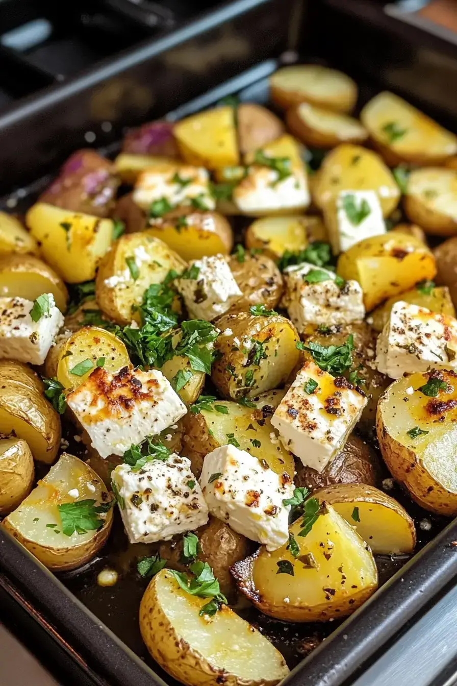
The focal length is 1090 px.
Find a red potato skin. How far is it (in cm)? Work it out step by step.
Position in the image: (84, 185)
Edges: (39, 199), (115, 176)
Apparent size = √((115 - 39)² + (199 - 176)²) = 79 px
True size ≈ 3.8 cm
Distance from the camera = focal length · true size / apparent size = 1090 · 3.8 / 79 = 52.4 cm
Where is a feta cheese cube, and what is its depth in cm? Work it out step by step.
Position in the image: (124, 408)
Edges: (75, 414), (183, 402)
Apparent size = √((183 - 75)² + (414 - 402)²) = 109 px
True size ≈ 4.0 cm
Distance from the camera = focal length · true size / apparent size = 1090 · 4.0 / 109 = 40.0 cm
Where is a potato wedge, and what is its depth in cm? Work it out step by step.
Position in the image: (311, 572)
Edges: (242, 592), (372, 556)
Apparent size = √((372 - 242)² + (592 - 556)²) = 135 px
True size ≈ 4.8 cm
Distance from the camera = focal length · true size / apparent size = 1090 · 4.8 / 135 = 38.8 cm
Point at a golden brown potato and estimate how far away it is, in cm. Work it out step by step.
Position in the image: (253, 354)
Edges: (219, 390), (287, 319)
Apparent size = √((287 - 219)² + (390 - 319)²) = 98 px
True size ≈ 3.9 cm
Distance from the camera = focal length · true size / apparent size = 1090 · 3.9 / 98 = 43.4 cm
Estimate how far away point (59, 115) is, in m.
0.526
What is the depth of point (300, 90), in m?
0.584
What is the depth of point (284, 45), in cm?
61.9
